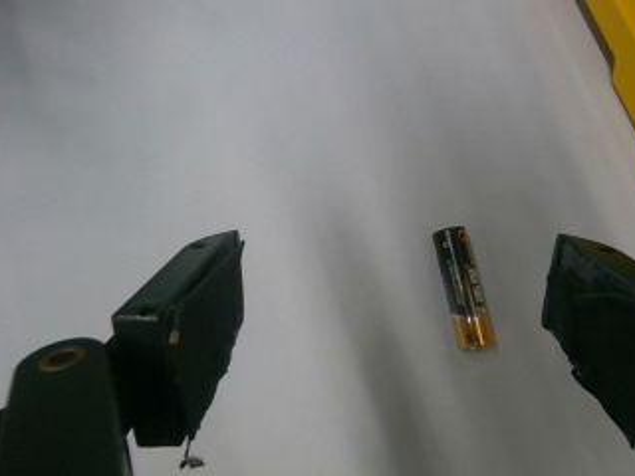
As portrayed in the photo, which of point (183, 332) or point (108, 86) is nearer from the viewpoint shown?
point (183, 332)

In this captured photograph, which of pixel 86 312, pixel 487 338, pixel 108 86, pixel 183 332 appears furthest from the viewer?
pixel 108 86

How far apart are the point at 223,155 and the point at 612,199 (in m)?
0.177

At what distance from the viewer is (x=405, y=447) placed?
170mm

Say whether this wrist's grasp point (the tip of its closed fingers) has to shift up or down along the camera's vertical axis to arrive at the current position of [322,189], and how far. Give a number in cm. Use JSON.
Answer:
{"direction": "up", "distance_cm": 2.8}

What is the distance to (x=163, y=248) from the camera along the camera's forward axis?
19.2cm

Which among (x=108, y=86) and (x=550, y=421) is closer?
(x=550, y=421)

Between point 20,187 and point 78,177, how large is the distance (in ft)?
0.083

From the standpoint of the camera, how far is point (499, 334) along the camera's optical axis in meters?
0.176

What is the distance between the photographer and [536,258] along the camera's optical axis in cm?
18.1

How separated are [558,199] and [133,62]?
0.207m

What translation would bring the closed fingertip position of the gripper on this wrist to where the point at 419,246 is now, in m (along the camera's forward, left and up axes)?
(0.074, -0.027, 0.002)

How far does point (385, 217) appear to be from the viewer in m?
0.189

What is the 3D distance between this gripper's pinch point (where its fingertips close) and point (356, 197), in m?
0.084

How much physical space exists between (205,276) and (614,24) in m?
0.210

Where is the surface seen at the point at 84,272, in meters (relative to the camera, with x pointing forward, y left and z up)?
(0.192, 0.099, -0.015)

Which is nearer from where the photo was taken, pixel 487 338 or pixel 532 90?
pixel 487 338

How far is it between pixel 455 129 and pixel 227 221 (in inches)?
4.39

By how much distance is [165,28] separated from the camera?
0.701ft

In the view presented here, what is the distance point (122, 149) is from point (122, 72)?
0.129 feet

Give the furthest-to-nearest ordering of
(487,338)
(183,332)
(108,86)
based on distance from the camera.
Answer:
(108,86), (487,338), (183,332)

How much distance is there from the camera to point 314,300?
0.604ft

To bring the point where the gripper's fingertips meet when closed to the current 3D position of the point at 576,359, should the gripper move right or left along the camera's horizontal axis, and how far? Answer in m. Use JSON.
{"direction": "right", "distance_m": 0.034}

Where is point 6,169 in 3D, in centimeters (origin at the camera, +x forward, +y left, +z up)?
(20.3, 13.8, 3.1)

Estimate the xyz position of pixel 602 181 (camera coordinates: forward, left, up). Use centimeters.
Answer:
(18.6, -13.0, 2.6)

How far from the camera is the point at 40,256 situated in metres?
0.194

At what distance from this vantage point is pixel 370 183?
192 millimetres
